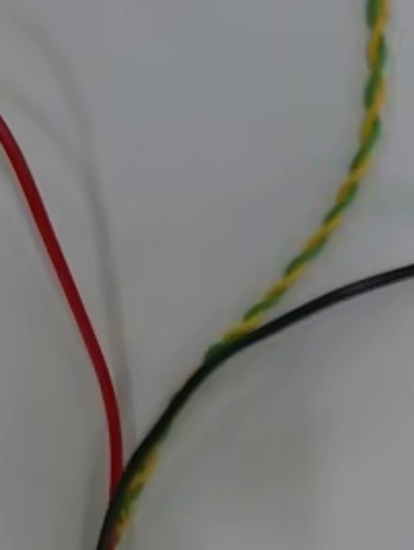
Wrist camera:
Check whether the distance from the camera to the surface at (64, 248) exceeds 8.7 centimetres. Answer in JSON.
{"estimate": true}

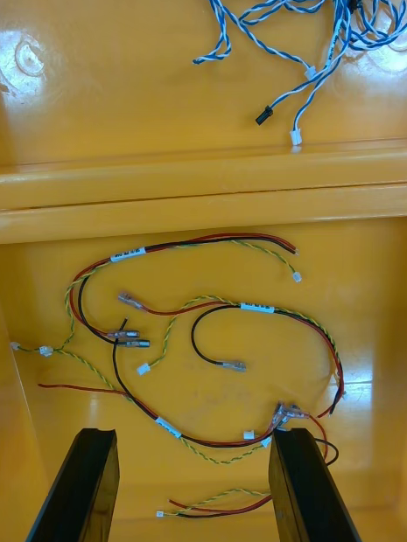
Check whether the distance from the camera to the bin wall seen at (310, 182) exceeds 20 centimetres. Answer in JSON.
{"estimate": false}

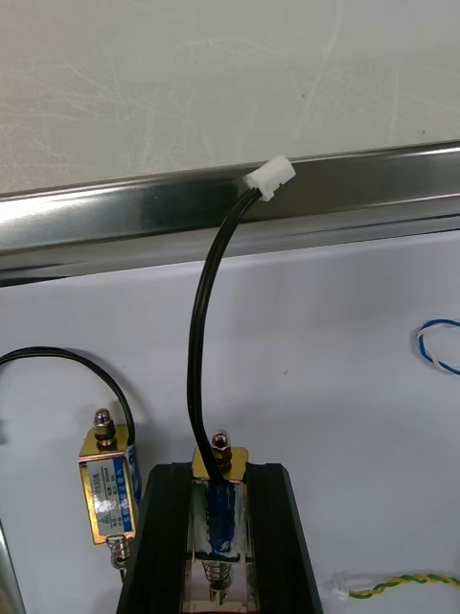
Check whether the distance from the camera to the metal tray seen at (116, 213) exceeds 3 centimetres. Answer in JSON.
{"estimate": true}

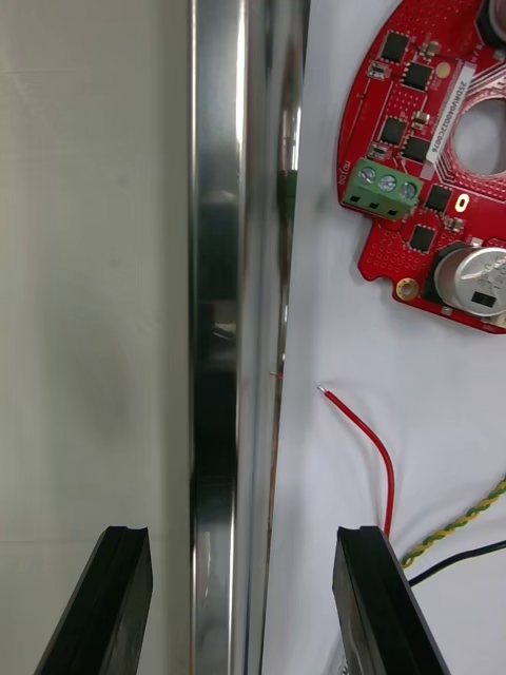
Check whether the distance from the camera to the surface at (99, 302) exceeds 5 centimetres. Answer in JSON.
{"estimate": true}

